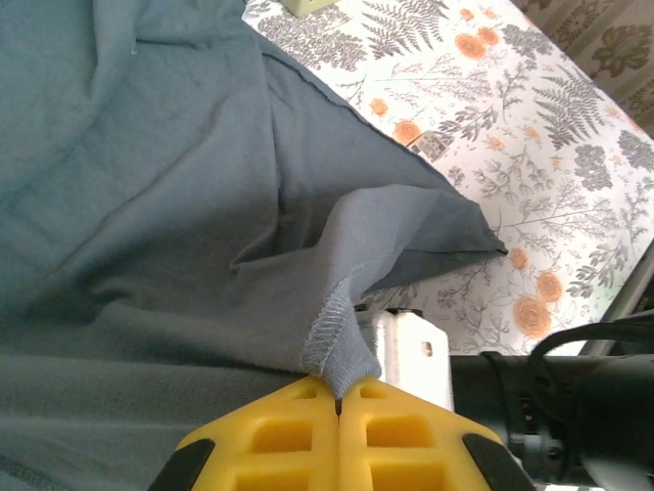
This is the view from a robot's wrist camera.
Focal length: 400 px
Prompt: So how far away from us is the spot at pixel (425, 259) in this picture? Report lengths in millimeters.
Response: 339 millimeters

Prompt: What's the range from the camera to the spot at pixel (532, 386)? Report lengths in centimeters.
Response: 17.5 centimeters

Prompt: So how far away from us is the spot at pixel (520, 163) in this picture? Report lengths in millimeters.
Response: 427 millimeters

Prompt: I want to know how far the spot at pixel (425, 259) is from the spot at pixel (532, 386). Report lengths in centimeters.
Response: 17.2 centimeters

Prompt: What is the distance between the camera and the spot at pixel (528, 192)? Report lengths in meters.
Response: 0.413 meters

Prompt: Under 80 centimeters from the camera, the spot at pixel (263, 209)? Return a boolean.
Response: true

